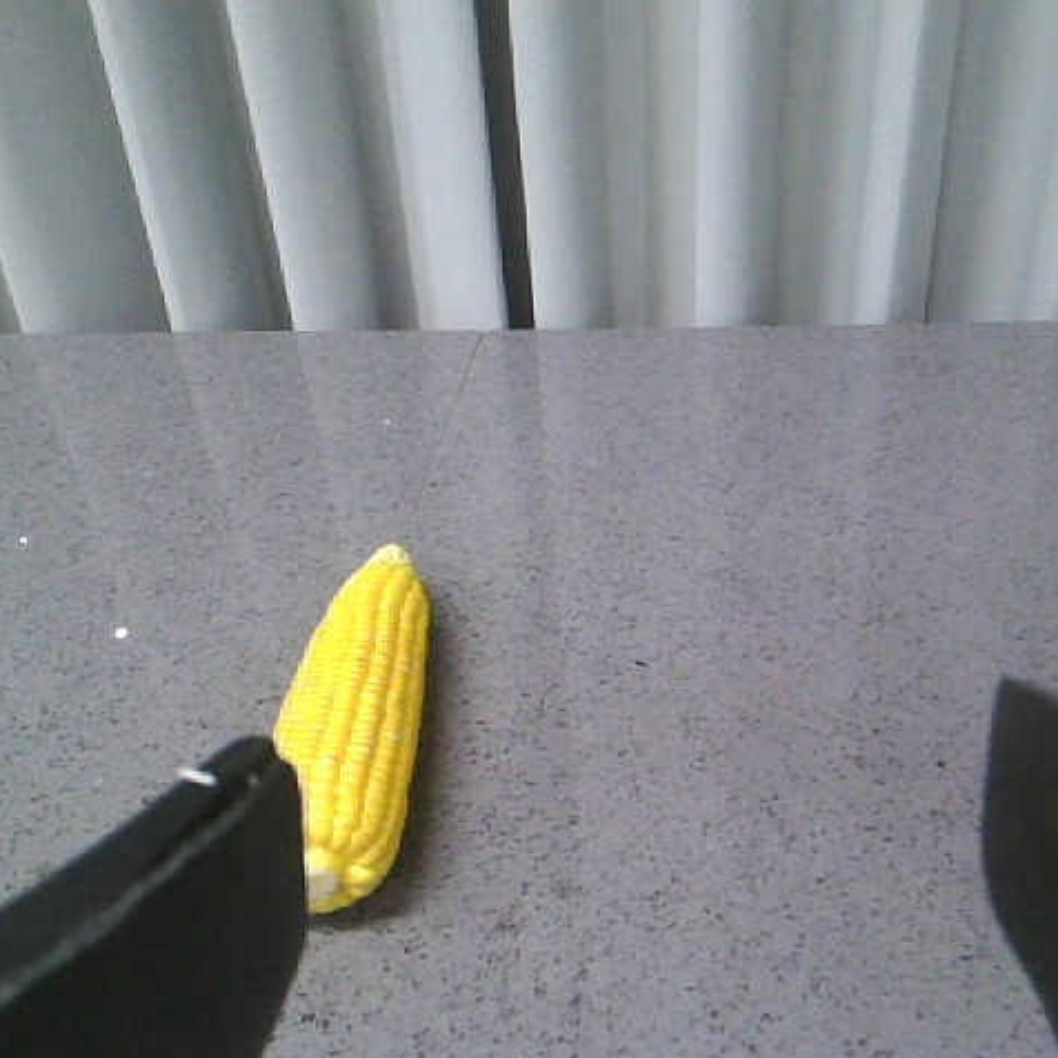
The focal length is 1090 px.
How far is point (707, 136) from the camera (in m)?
0.690
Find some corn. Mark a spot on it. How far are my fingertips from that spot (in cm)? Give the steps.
Where the fingertips would meet: pixel (656, 808), depth ≈ 11.7 cm
Corn: pixel (347, 727), depth ≈ 36.7 cm
Forward = object depth - fingertip depth = 36.7 - 11.7 = 25.0 cm
Right of the fingertips ≈ -9.7 cm
Down from the fingertips ≈ 4.2 cm
Distance = √(forward² + right² + down²) = √(25.0² + (-9.7)² + 4.2²) = 27.1 cm
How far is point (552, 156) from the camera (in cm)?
71.1
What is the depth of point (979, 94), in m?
0.690
